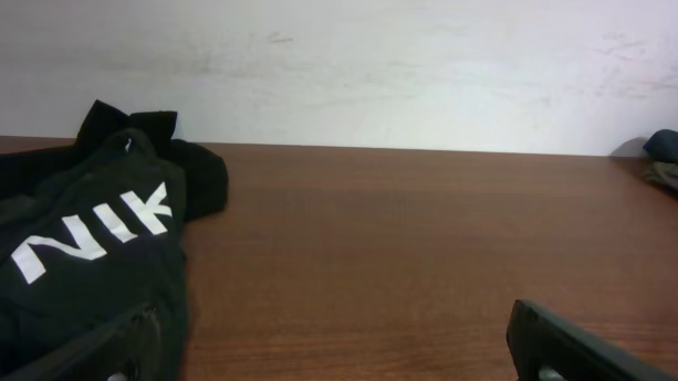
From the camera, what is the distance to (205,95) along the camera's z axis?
22.57 inches

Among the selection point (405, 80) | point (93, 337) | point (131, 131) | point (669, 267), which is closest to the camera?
point (93, 337)

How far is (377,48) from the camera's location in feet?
1.814

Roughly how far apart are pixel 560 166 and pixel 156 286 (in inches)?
25.07

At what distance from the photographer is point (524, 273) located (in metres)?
0.373

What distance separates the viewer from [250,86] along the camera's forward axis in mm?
570

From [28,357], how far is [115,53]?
448 millimetres

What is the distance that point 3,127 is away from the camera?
57.9 centimetres

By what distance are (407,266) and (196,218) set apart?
0.247 metres

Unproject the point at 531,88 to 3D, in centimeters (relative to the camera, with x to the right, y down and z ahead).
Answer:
(32.2, -17.0, 60.1)

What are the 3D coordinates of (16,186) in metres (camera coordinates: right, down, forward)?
(-0.387, -0.005, 0.424)

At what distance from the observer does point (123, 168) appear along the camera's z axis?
45.5cm

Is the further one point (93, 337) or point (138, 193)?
point (138, 193)

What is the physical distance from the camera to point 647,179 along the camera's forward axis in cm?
59.6

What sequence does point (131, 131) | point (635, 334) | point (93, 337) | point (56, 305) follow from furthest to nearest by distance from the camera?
point (131, 131), point (635, 334), point (56, 305), point (93, 337)

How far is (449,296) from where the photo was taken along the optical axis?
33.7 cm

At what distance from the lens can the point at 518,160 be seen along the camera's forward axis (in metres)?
0.632

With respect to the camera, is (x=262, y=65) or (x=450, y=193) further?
(x=262, y=65)

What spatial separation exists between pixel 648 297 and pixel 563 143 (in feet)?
1.224

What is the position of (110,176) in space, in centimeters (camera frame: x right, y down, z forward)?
(-28.2, -1.8, 43.7)

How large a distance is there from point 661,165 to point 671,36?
0.203m

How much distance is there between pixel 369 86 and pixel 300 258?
0.333 metres

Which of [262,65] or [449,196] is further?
[262,65]
